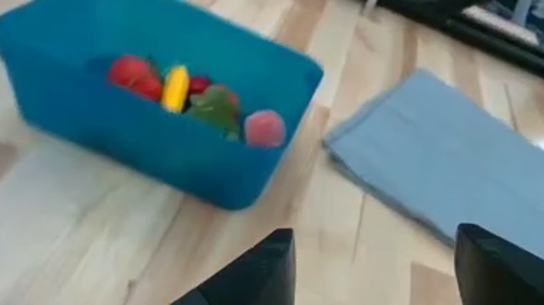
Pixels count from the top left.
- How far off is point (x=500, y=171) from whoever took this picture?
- Approximately 45.2 centimeters.
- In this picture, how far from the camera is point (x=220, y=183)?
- Its depth is about 30.8 centimeters.
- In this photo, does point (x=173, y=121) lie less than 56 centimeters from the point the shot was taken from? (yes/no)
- yes
